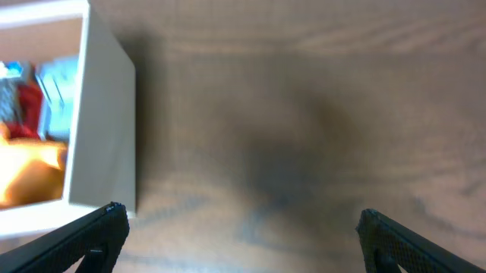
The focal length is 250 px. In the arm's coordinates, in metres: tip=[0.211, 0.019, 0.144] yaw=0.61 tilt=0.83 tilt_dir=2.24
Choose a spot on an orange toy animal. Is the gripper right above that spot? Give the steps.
Orange toy animal: at (33, 158)
Where the gripper would land: (250, 234)
Error right in the picture: about -0.176 m
Error up in the picture: about 0.054 m
Picture right, in the arm's axes = (cos(yaw), sin(yaw)) = (cos(0.61), sin(0.61)) = (0.820, 0.573)
Picture up, in the arm's axes = (-sin(yaw), cos(yaw)) = (-0.573, 0.820)
Move = error right * picture right + error up * picture up = -0.176 * (0.820, 0.573) + 0.054 * (-0.573, 0.820) = (-0.175, -0.057) m
New position = tip + move = (0.211, 0.019) + (-0.175, -0.057) = (0.036, -0.038) m
Length of the move = sqrt((-0.175)^2 + (-0.057)^2) = 0.184 m
Lined up (within 0.02 m)? 0.184 >= 0.02, so no
